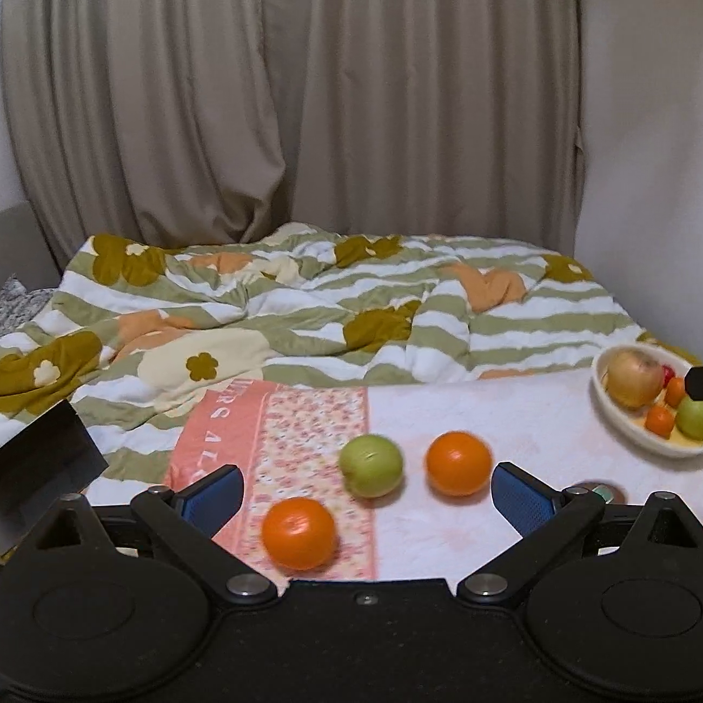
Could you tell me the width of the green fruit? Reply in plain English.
Best guess: 51 mm.
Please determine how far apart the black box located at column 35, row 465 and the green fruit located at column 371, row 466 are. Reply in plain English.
The distance is about 699 mm.
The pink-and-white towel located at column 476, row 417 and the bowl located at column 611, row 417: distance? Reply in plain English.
Around 153 mm.
